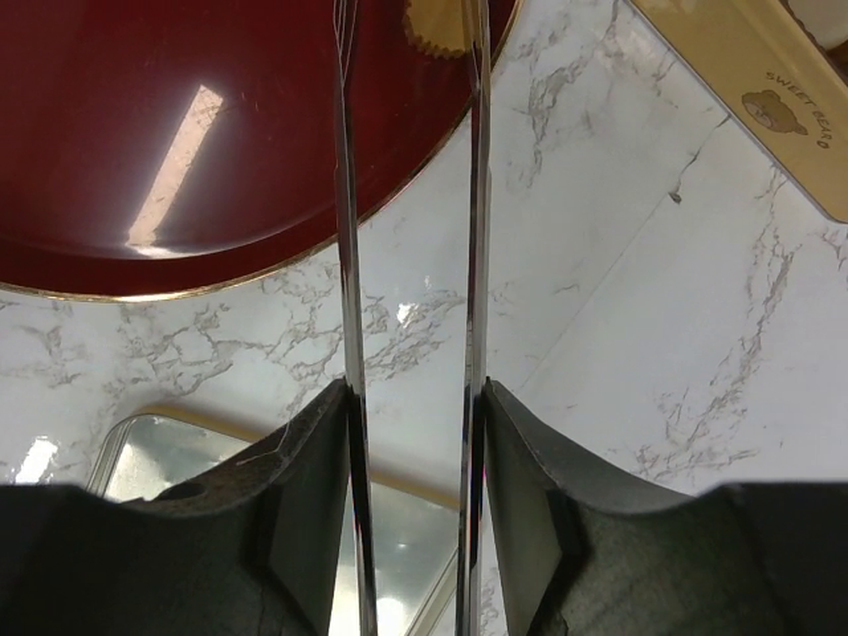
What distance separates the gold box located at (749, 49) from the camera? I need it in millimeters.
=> 181mm
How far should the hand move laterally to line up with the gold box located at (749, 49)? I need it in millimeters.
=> right: 118mm
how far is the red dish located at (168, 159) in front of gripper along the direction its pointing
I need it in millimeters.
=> 94mm
